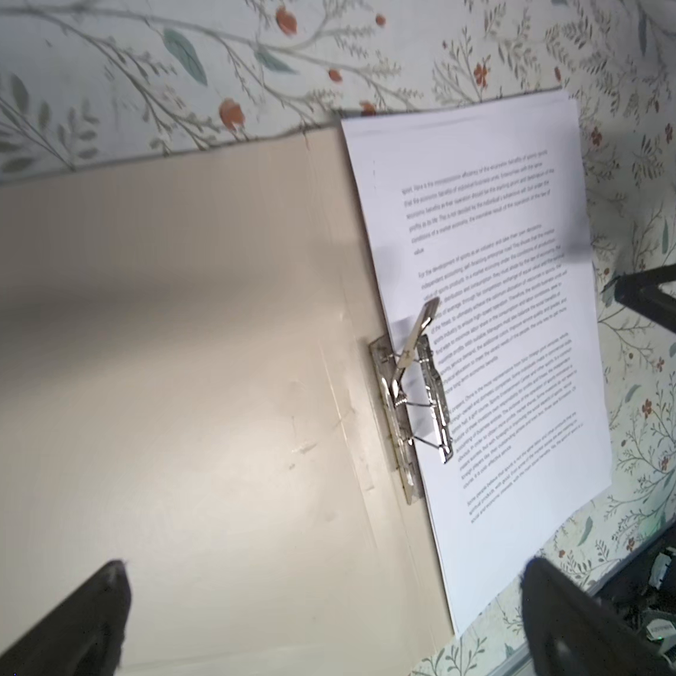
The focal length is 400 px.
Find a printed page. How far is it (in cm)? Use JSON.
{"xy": [468, 178], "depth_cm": 25.1}
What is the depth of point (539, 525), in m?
0.318
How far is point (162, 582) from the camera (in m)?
0.178
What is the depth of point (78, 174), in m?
0.152
